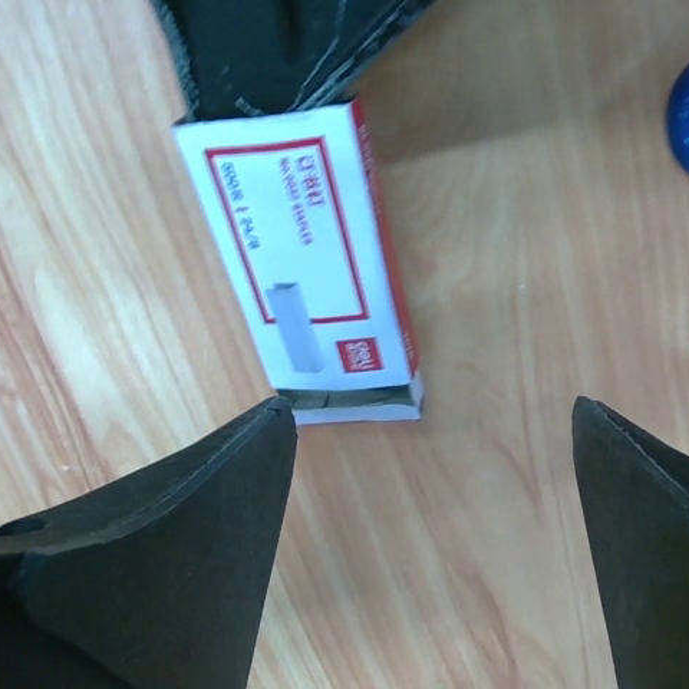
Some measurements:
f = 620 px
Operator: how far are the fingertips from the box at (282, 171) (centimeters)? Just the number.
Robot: 6.3
